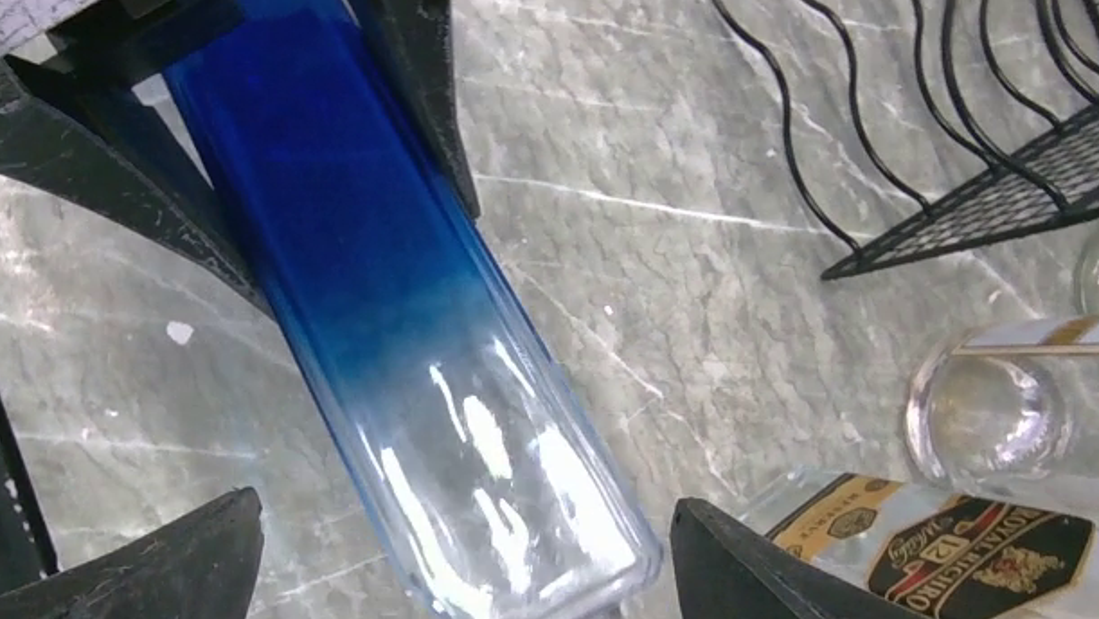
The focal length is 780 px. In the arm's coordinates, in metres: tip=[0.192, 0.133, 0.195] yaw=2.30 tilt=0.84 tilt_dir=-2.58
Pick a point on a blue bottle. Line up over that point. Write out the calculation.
Blue bottle: at (524, 547)
Going straight down, the gripper lands at: (434, 481)
Error right in the picture ≈ 0.021 m
Error up in the picture ≈ -0.016 m
Picture right, in the arm's axes = (cos(yaw), sin(yaw)) = (cos(2.30), sin(2.30)) = (-0.666, 0.746)
Picture up, in the arm's axes = (-sin(yaw), cos(yaw)) = (-0.746, -0.666)
Move = error right * picture right + error up * picture up = 0.021 * (-0.666, 0.746) + (-0.016) * (-0.746, -0.666) = (-0.002, 0.026) m
Goal = tip + move = (0.192, 0.133) + (-0.002, 0.026) = (0.190, 0.159) m
Distance to move = sqrt((-0.002)^2 + 0.026^2) = 0.026 m
Lined up already (within 0.02 m)? 0.026 >= 0.02, so no
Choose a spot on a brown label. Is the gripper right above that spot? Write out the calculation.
Brown label: at (979, 560)
Going straight down, the gripper lands at: (434, 481)
Error right in the picture ≈ 0.166 m
Error up in the picture ≈ -0.029 m
Picture right, in the arm's axes = (cos(yaw), sin(yaw)) = (cos(2.30), sin(2.30)) = (-0.666, 0.746)
Picture up, in the arm's axes = (-sin(yaw), cos(yaw)) = (-0.746, -0.666)
Move = error right * picture right + error up * picture up = 0.166 * (-0.666, 0.746) + (-0.029) * (-0.746, -0.666) = (-0.089, 0.143) m
Goal = tip + move = (0.192, 0.133) + (-0.089, 0.143) = (0.103, 0.276) m
Distance to move = sqrt((-0.089)^2 + 0.143^2) = 0.168 m
Lined up (within 0.02 m)? 0.168 >= 0.02, so no
